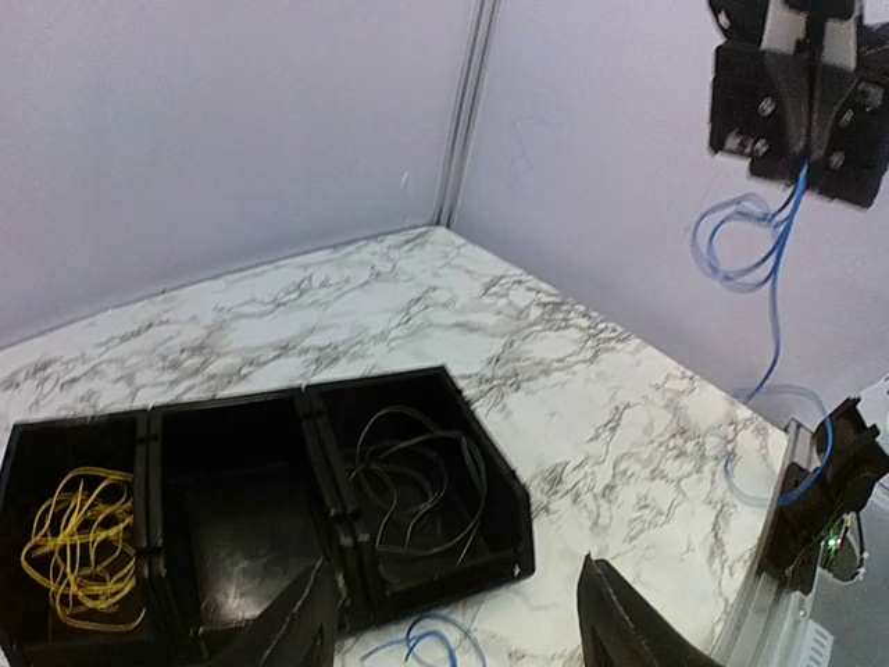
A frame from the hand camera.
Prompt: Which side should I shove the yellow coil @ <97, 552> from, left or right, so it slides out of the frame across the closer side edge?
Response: Right.

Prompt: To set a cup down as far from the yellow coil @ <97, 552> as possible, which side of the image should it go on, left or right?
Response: Right.

